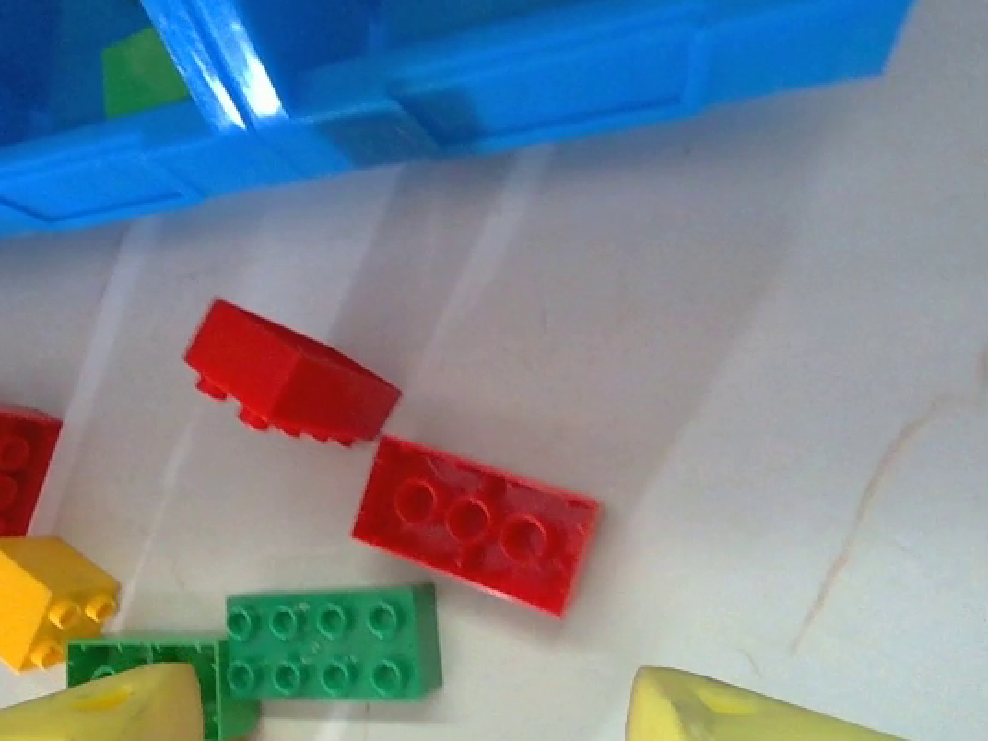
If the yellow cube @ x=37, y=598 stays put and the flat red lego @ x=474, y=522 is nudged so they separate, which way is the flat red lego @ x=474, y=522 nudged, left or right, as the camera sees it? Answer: right
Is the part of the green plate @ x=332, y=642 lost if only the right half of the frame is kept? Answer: yes
